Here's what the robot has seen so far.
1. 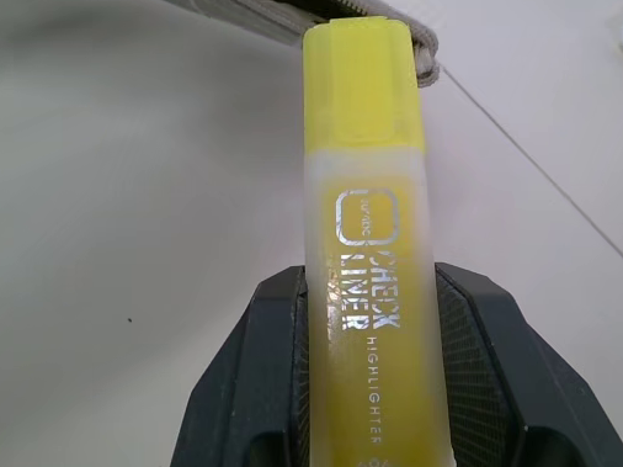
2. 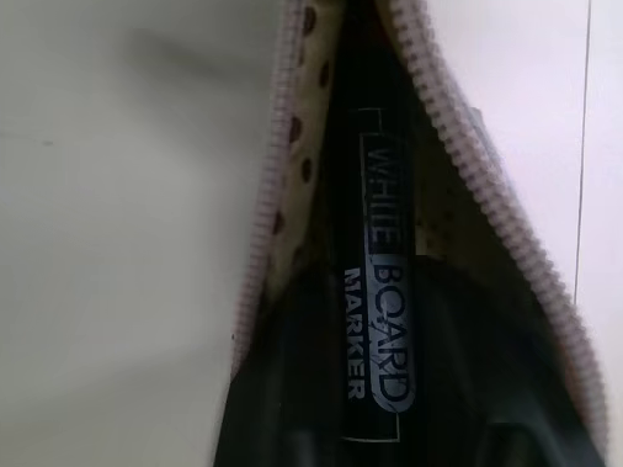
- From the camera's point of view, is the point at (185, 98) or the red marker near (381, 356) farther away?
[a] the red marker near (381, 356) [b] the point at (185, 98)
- b
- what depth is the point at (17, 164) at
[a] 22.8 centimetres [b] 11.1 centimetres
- b
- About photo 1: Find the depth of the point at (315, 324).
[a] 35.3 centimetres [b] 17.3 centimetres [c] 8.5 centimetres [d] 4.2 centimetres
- c
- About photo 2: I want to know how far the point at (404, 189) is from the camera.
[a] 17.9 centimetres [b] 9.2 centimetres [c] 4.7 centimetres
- b
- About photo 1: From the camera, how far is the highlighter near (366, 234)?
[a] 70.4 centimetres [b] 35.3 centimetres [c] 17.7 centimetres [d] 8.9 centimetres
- d
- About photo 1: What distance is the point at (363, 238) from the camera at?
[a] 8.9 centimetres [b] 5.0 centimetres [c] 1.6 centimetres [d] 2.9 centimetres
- a
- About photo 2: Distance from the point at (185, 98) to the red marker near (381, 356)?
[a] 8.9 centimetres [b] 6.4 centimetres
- a
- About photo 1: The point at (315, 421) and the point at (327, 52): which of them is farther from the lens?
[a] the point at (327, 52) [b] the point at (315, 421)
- a
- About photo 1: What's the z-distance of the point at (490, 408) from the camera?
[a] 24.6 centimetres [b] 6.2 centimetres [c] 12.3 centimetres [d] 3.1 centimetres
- b
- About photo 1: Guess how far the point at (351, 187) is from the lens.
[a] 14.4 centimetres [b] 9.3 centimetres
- b
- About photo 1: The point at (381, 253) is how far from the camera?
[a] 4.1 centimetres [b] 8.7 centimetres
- b
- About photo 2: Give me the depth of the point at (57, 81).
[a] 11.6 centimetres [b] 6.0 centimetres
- a
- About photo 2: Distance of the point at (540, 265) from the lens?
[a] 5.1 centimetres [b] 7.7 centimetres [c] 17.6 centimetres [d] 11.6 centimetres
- b
